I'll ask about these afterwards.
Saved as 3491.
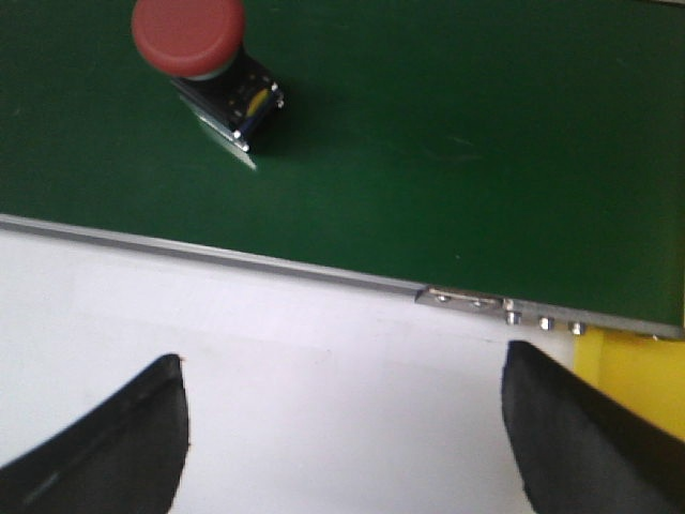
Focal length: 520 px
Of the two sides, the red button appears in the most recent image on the left.
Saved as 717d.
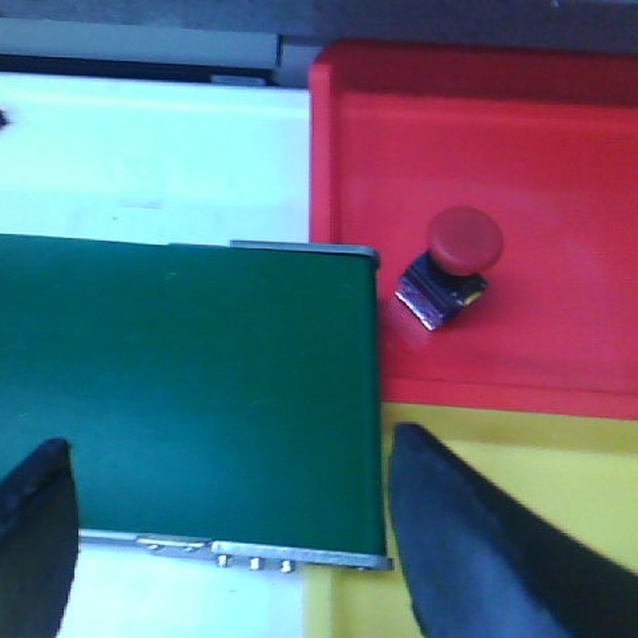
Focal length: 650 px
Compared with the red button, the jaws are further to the left in the image.
